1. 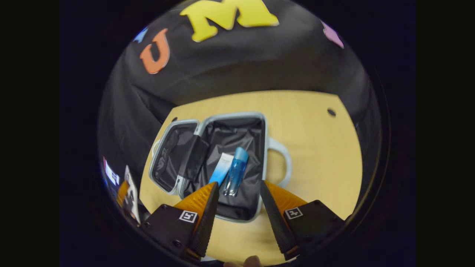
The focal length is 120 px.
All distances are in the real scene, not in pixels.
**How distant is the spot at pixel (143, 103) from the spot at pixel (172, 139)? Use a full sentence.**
The 3D distance between the spot at pixel (172, 139) and the spot at pixel (143, 103) comes to 386 mm.

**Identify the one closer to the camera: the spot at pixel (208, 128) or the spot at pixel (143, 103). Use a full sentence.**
Out of the spot at pixel (208, 128) and the spot at pixel (143, 103), closest to the camera is the spot at pixel (208, 128).

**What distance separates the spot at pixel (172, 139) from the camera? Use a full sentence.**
The camera sees the spot at pixel (172, 139) at a depth of 424 mm.

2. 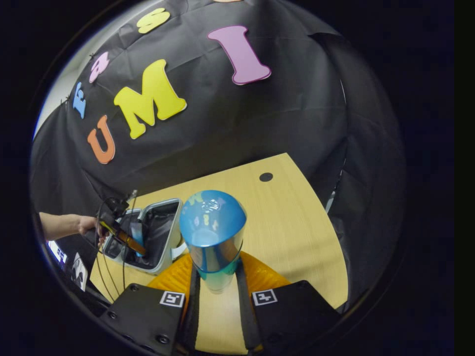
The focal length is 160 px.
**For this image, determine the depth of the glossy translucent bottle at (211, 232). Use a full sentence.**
The distance from the camera to the glossy translucent bottle at (211, 232) comes out to 70 mm.

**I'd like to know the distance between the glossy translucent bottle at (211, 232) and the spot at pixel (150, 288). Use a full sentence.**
The glossy translucent bottle at (211, 232) and the spot at pixel (150, 288) are 57 mm apart.

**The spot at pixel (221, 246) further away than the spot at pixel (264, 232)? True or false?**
False.

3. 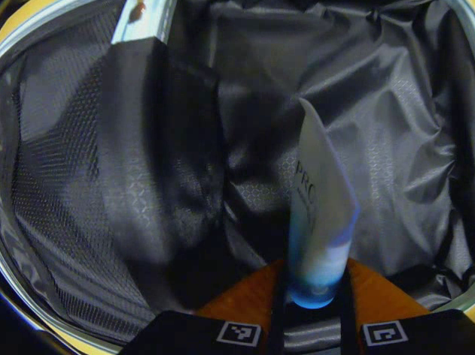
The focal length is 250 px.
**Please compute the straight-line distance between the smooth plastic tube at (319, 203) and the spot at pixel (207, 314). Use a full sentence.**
distance from the smooth plastic tube at (319, 203) to the spot at pixel (207, 314) is roughly 74 mm

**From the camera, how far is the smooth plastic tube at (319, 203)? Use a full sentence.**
Measured from the camera, the smooth plastic tube at (319, 203) is 92 mm away.

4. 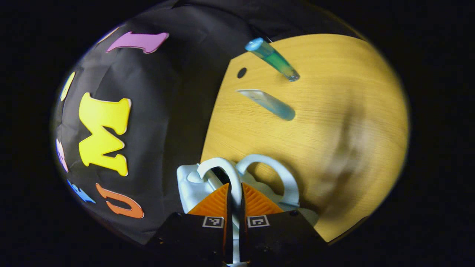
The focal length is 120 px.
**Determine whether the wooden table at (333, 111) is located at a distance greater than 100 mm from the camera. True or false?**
True.

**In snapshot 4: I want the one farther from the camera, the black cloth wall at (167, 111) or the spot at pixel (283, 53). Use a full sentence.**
Comparing how far the black cloth wall at (167, 111) and the spot at pixel (283, 53) are from the camera, the farther is the black cloth wall at (167, 111).

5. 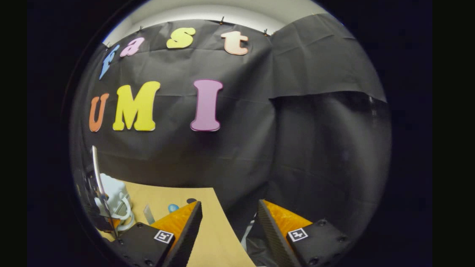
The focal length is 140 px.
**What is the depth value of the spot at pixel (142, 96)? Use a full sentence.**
The camera depth at the spot at pixel (142, 96) is 661 mm.

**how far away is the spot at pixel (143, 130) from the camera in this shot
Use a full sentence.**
The spot at pixel (143, 130) appears at a camera distance of 675 mm.

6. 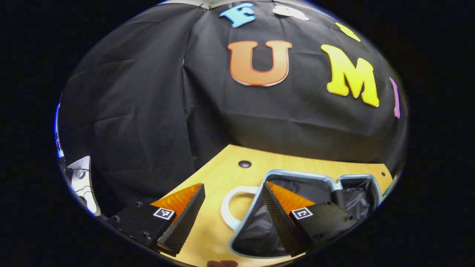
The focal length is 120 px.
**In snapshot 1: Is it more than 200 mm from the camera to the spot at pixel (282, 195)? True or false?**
False.

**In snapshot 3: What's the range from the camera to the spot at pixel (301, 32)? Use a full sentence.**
The range from the camera to the spot at pixel (301, 32) is 149 mm.

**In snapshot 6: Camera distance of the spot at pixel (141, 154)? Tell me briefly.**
The depth of the spot at pixel (141, 154) is 458 mm.

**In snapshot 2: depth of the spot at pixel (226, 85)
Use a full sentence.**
Seen from the camera, the spot at pixel (226, 85) lies at a depth of 603 mm.

